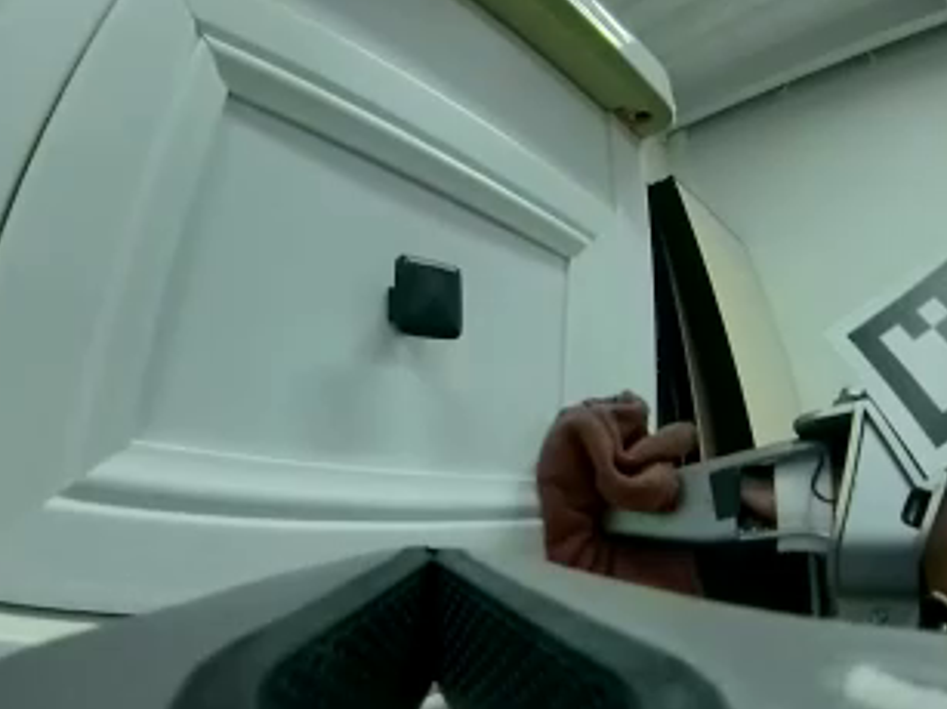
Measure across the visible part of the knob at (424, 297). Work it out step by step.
Actual size: about 2.9 cm
Edge pixels: (424, 260), (424, 337)
Size in the image = 337 - 260 = 77 px
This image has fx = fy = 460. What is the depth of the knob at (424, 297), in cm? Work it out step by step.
Depth = focal length * actual size / size in the image = 460 * 2.9 / 77 = 17.3 cm
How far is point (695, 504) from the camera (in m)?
0.161
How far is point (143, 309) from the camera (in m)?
0.127
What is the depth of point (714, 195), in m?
2.349
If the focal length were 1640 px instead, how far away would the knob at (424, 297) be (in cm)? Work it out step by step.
Depth = focal length * actual size / size in the image = 1640 * 2.9 / 77 = 61.8 cm
